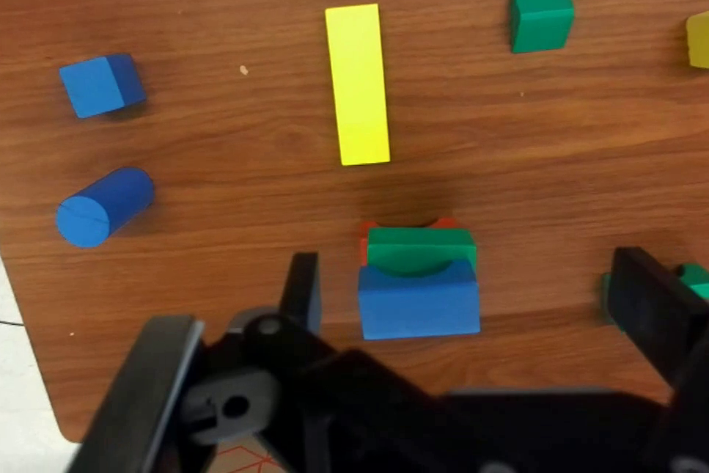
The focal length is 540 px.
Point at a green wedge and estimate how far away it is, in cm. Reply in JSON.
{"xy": [542, 15], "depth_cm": 29.1}
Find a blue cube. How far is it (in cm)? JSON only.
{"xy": [98, 85], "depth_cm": 29.9}
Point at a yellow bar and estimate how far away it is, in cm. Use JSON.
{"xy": [358, 83], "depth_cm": 30.6}
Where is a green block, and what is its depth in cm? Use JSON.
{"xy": [420, 243], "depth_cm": 29.8}
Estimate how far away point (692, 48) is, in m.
0.306
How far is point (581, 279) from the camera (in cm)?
37.2
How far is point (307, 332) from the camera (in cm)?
11.2
